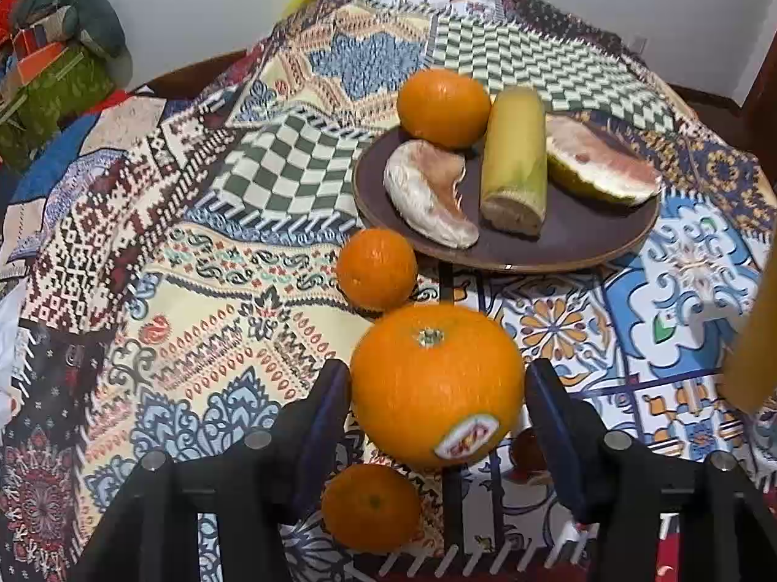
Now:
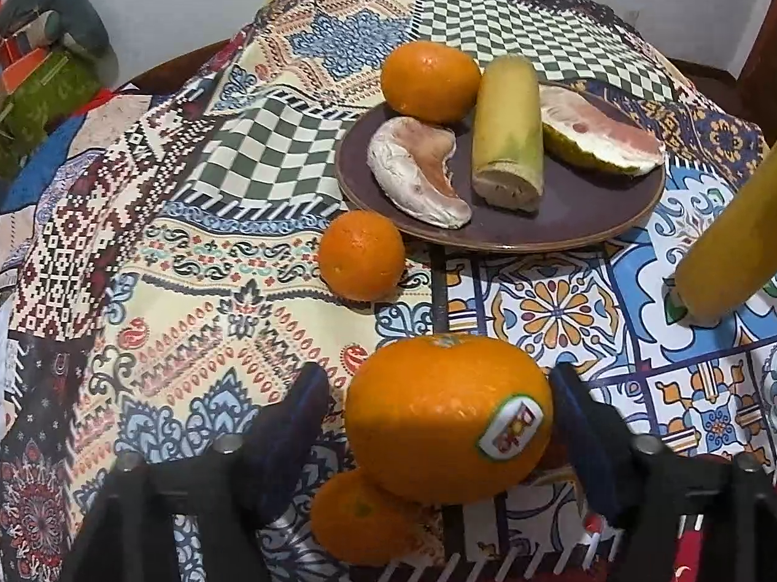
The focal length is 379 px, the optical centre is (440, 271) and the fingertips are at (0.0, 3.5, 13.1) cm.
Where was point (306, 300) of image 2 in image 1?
[323, 307]
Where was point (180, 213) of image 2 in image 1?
[204, 220]
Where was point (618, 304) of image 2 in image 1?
[610, 323]
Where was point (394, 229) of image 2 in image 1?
[407, 246]
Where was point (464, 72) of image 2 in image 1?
[476, 102]
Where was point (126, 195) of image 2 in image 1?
[147, 198]
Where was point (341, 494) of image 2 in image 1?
[353, 487]
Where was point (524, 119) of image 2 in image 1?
[530, 149]
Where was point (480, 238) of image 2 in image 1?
[485, 258]
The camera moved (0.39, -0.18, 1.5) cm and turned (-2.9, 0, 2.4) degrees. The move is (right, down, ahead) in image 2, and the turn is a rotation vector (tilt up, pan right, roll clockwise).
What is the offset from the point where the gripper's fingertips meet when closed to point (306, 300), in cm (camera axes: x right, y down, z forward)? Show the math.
In image 1: (323, 307)
Lens distortion: too large to triangulate
Estimated depth ≈ 15.3 cm
Right of the camera ≈ -5.7 cm
Down from the camera ≈ 1.2 cm
Offset = (right, down, depth) − fingertips = (-5.7, 1.2, 15.3) − (0.0, 3.5, 13.1) = (-5.7, -2.3, 2.2) cm
If I closed now, would that point be between the fingertips? no
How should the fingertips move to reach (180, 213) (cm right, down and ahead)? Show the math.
In image 1: (204, 220)
Lens distortion: too large to triangulate
Estimated depth ≈ 16.0 cm
Right of the camera ≈ -13.4 cm
Down from the camera ≈ -3.0 cm
Offset = (right, down, depth) − fingertips = (-13.4, -3.0, 16.0) − (0.0, 3.5, 13.1) = (-13.4, -6.5, 2.9) cm
If I closed now, would that point be between the fingertips? no
